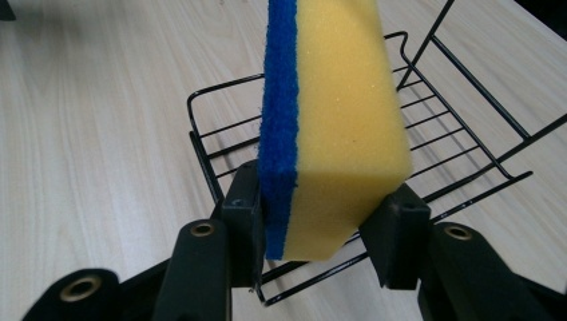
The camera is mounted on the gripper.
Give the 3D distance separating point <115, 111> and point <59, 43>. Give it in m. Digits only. 0.118
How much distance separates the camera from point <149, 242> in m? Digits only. 0.211
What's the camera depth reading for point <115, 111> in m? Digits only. 0.263
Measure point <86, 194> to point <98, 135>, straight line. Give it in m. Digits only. 0.055
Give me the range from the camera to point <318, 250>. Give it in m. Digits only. 0.122
